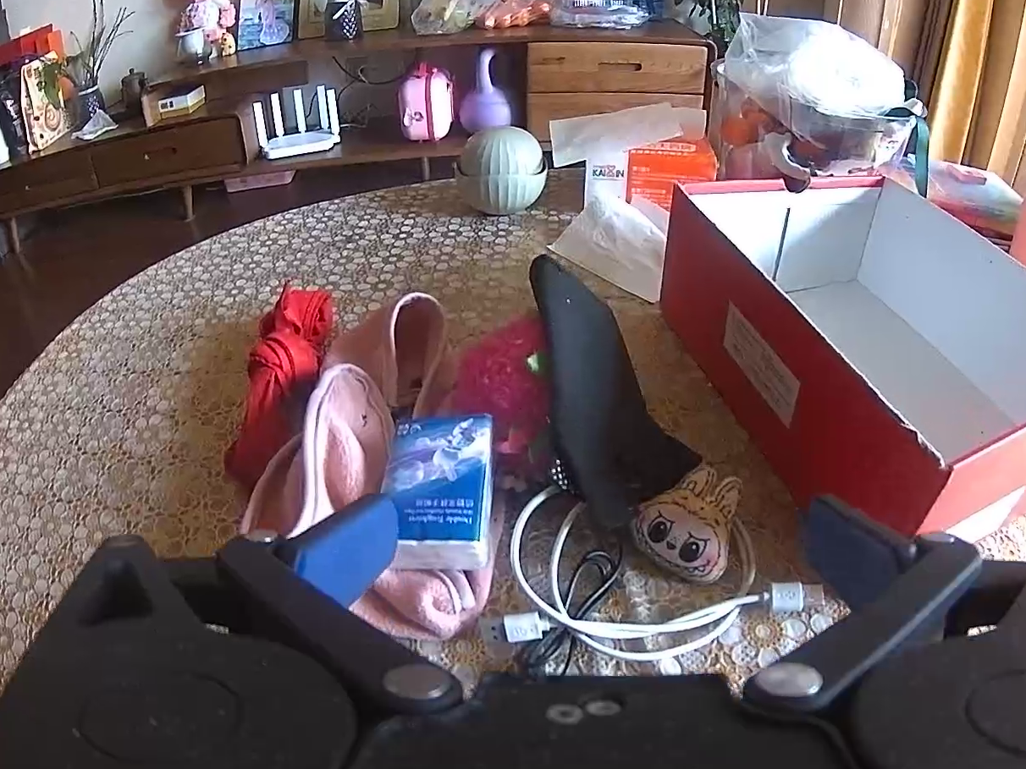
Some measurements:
Cutting away the image from the top down, is the black pouch gone before the plush rabbit keychain?
Yes.

Would a robot be mistaken if it reported that the empty red shoebox appears right of the blue tissue pack in the camera image?
No.

If the blue tissue pack is going to bump into the empty red shoebox by moving sideways, it has to move which way in the picture, left or right?
Right.

